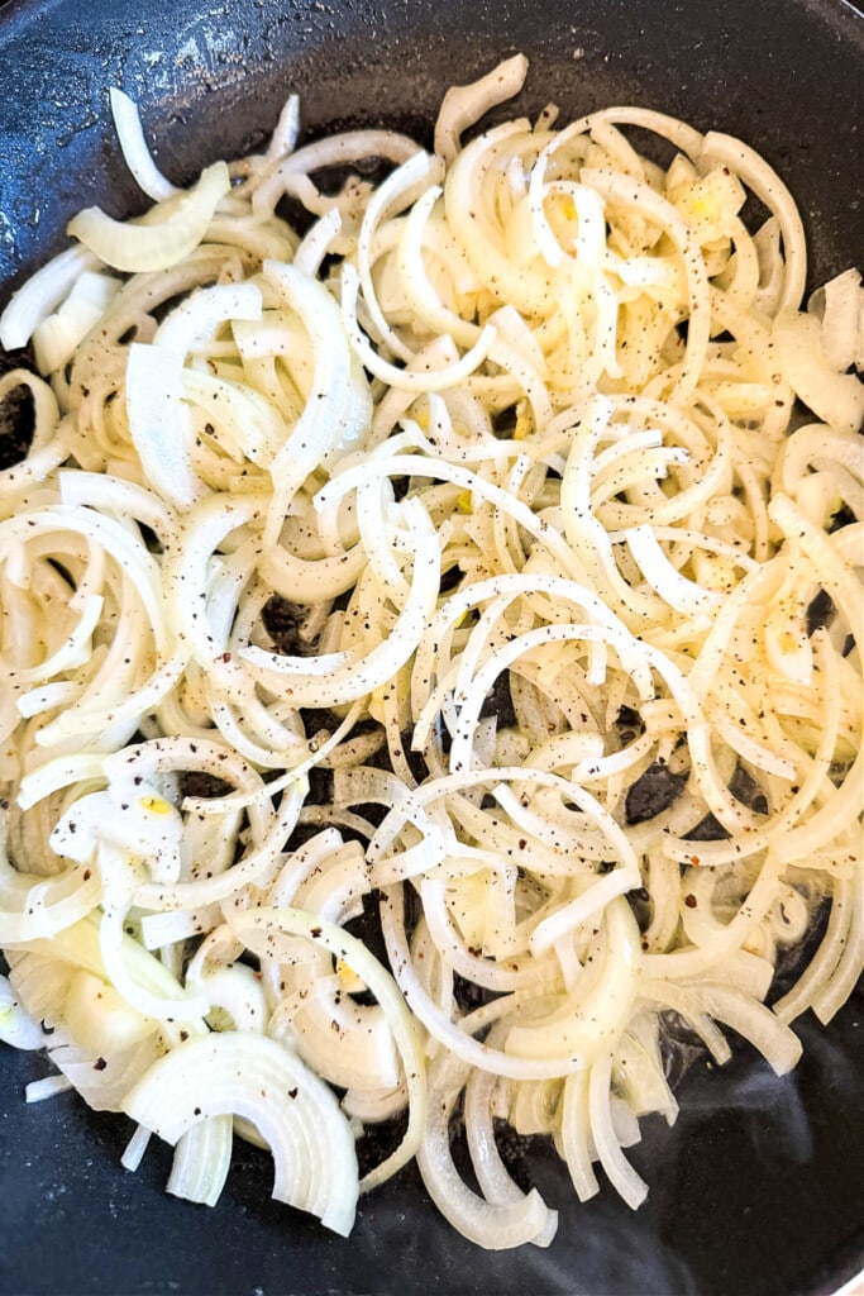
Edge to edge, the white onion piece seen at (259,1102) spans 34 millimeters.
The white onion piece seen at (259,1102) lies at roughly 300 millimeters from the camera.
